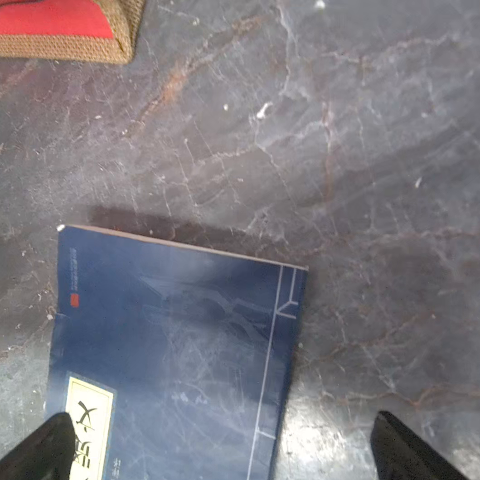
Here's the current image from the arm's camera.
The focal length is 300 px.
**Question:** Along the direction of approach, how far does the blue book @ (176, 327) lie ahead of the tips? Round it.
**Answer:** 2 inches

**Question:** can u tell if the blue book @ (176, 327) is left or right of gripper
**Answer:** Left

